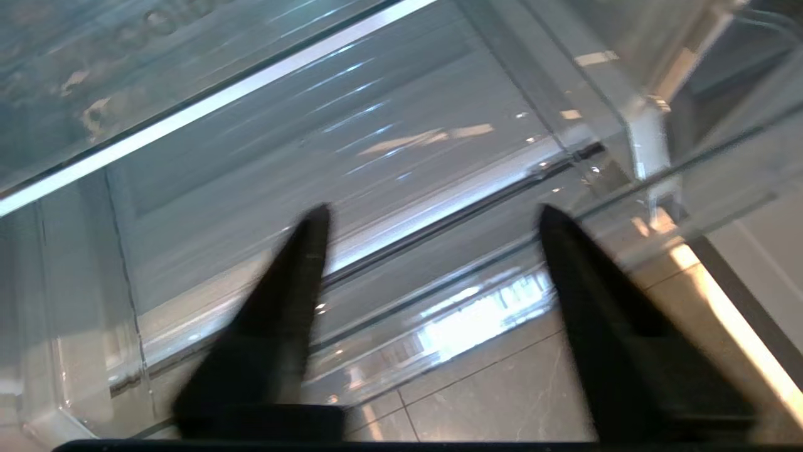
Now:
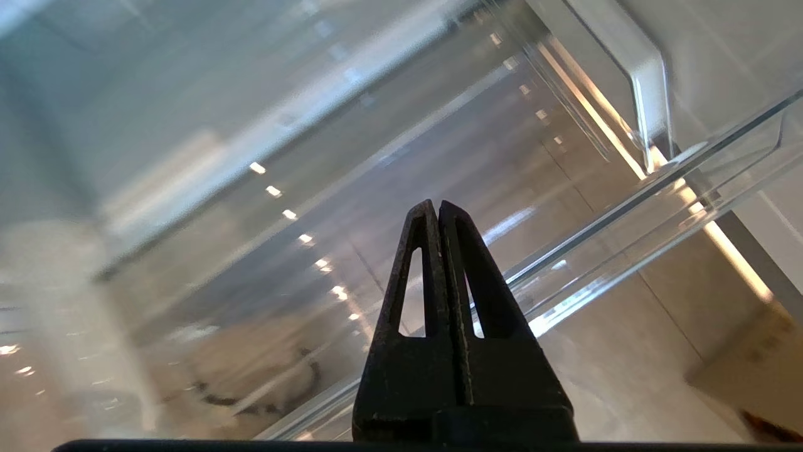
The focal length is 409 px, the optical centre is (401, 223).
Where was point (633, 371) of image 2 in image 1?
out of view
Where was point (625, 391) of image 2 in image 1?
out of view
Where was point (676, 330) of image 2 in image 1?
out of view
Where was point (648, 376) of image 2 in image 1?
out of view
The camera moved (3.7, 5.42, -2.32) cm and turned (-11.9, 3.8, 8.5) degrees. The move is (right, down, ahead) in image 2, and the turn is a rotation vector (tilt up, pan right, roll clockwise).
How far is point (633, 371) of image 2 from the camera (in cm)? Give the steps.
Match in image 1: out of view, so can't triangulate
Depth ≈ 107.9 cm
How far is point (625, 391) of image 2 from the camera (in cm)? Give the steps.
Match in image 1: out of view, so can't triangulate
Depth ≈ 107.5 cm
